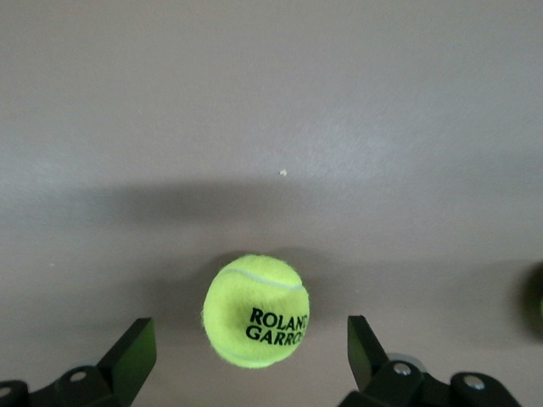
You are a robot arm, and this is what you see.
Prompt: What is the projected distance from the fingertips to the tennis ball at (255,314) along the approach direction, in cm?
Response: 1.9 cm

